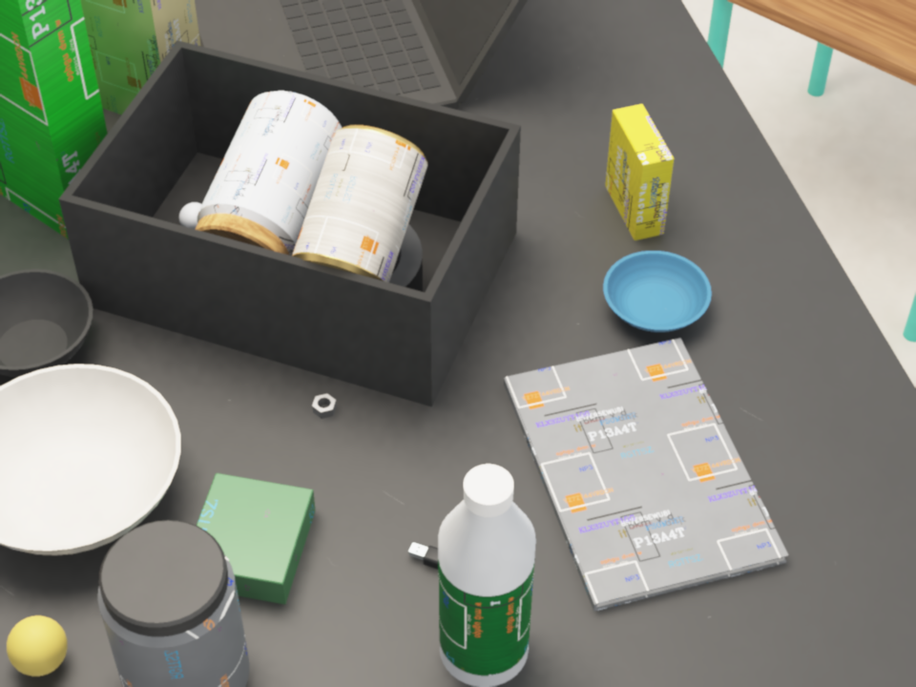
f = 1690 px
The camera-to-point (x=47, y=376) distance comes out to 126 cm.
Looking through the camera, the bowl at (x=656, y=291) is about 137 cm away.
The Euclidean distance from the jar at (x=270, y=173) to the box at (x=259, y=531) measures 28 cm.
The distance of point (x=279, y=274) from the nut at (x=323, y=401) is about 11 cm.
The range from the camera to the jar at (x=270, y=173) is 128 cm.
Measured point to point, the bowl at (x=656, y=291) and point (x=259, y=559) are 41 cm apart.
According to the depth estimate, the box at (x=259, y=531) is 119 cm from the camera.
